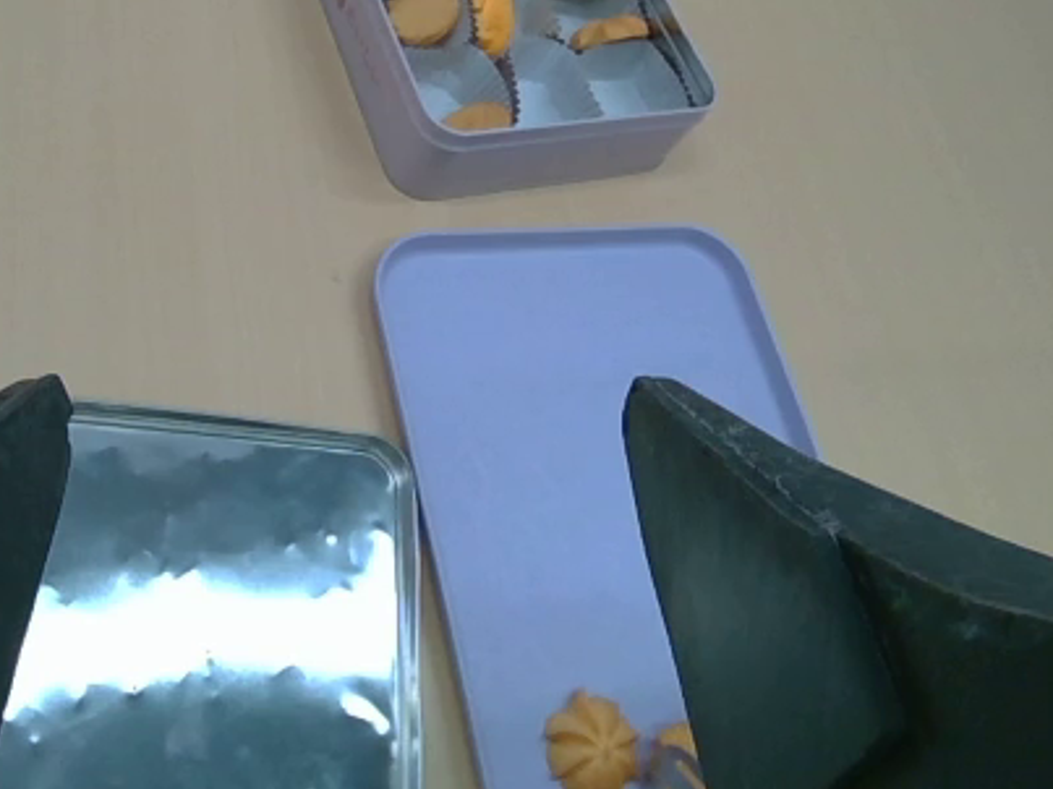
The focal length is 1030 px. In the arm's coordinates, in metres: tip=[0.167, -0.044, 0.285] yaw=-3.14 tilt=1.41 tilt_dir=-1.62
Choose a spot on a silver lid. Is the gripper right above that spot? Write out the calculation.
Silver lid: pixel (212, 662)
Going straight down, the gripper lands at: (151, 680)
Gap right in the image ~ 0.022 m
Gap up in the image ~ 0.008 m
Image right, in the arm's axes = (cos(yaw), sin(yaw)) = (cos(-3.14), sin(-3.14)) = (-1.000, -0.002)
Image up, in the arm's axes = (-sin(yaw), cos(yaw)) = (0.002, -1.000)
Move = gap right * image right + gap up * image up = 0.022 * (-1.000, -0.002) + 0.008 * (0.002, -1.000) = (-0.022, -0.008) m
Target = tip + move = (0.167, -0.044) + (-0.022, -0.008) = (0.145, -0.052) m
Length of the move = sqrt((-0.022)**2 + (-0.008)**2) = 0.023 m
Lined up (within 0.02 m)? 0.023 >= 0.02, so no
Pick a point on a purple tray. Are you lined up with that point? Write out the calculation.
Purple tray: pixel (563, 351)
Going straight down, the gripper lands at: (151, 680)
Gap right in the image ~ 0.184 m
Gap up in the image ~ 0.163 m
Image right, in the arm's axes = (cos(yaw), sin(yaw)) = (cos(-3.14), sin(-3.14)) = (-1.000, -0.002)
Image up, in the arm's axes = (-sin(yaw), cos(yaw)) = (0.002, -1.000)
Move = gap right * image right + gap up * image up = 0.184 * (-1.000, -0.002) + 0.163 * (0.002, -1.000) = (-0.184, -0.163) m
Target = tip + move = (0.167, -0.044) + (-0.184, -0.163) = (-0.017, -0.207) m
Length of the move = sqrt((-0.184)**2 + (-0.163)**2) = 0.246 m
Lined up (within 0.02 m)? 0.246 >= 0.02, so no
